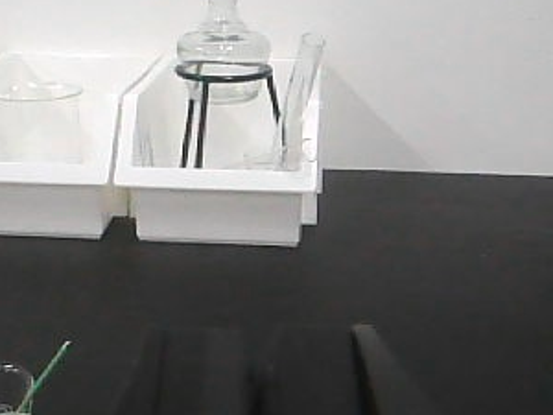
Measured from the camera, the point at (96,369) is 0.53m away.
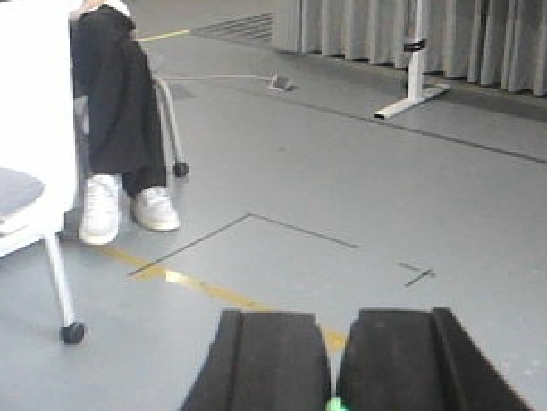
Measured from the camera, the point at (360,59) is 4.73m away.
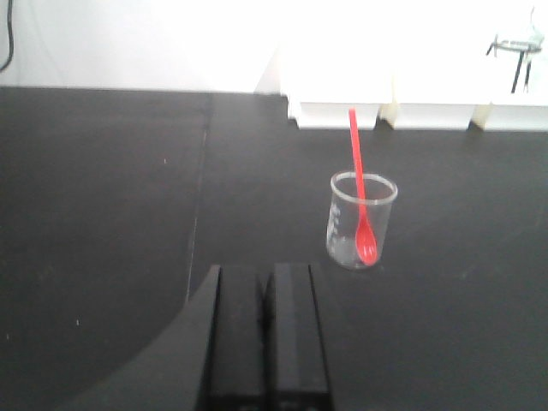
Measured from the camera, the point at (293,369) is 0.08m away.
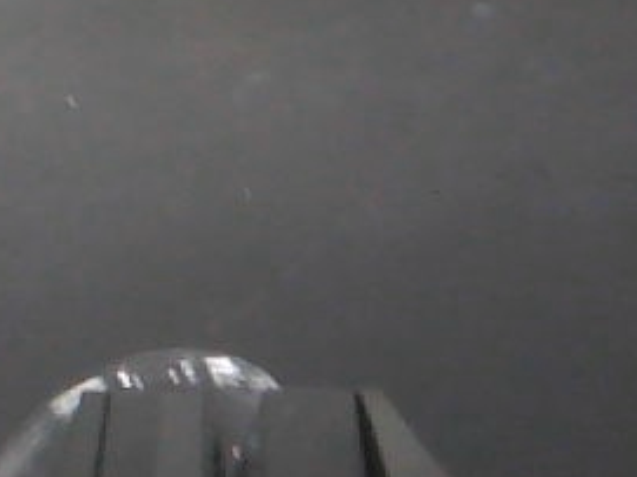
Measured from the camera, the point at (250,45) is 0.37m away.
